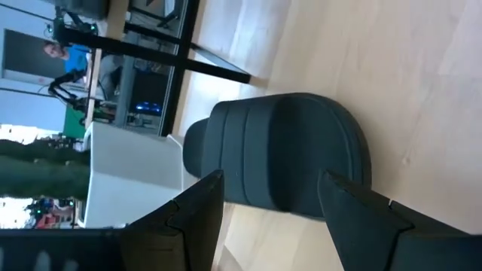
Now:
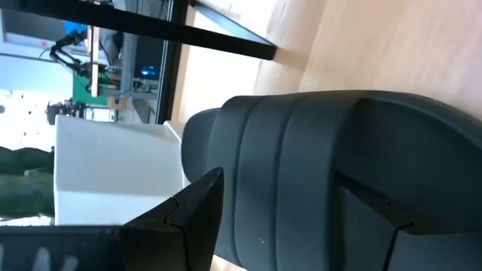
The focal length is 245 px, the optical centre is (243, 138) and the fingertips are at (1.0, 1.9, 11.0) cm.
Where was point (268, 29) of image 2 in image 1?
[246, 64]
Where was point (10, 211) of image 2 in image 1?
[50, 193]
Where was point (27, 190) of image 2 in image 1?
[65, 178]
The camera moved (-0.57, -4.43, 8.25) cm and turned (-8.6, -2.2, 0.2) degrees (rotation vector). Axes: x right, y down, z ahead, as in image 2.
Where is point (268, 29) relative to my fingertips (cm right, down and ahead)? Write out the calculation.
In image 1: (246, 64)
Lens distortion: small, but the point shifts too little to triangulate reliably
Estimated depth ≈ 18.5 cm
Right of the camera = (x − centre x) × depth ÷ focal length = (268 − 243) × 18.5 ÷ 245 = 1.9 cm
Down from the camera = (y − centre y) × depth ÷ focal length = (29 − 138) × 18.5 ÷ 245 = -8.2 cm
From the fingertips = (right, down, depth) − fingertips = (1.9, -8.2, 18.5) − (1.0, 1.9, 11.0) = (0.9, -10.1, 7.5) cm
Would the fingertips close on that exact spot? no
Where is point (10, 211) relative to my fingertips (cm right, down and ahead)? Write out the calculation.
In image 1: (50, 193)
Lens distortion: small
Corrected for the turn = (50, 193) rotated by (8.6, 2.2, -0.2) degrees = (69, 155)
Parallax in x = 69 − 10 = 59 px
Pixels from centre = 69 − 243 = -174 px
Depth = (focal length × move right − pixels from centre × move ahead) ÷ parallax = (245 × (-0.57) − (-174) × 8.25) ÷ 59 = (-139.65 − (-1435.5)) ÷ 59 = 1295.85 ÷ 59 = 22.0 cm
Right of the camera ≈ -21.2 cm
Down from the camera ≈ 6.7 cm
From the fingertips = (right, down, depth) − fingertips = (-21.2, 6.7, 22.0) − (1.0, 1.9, 11.0) = (-22.2, 4.8, 11.0) cm
Would the fingertips close on that exact spot? no
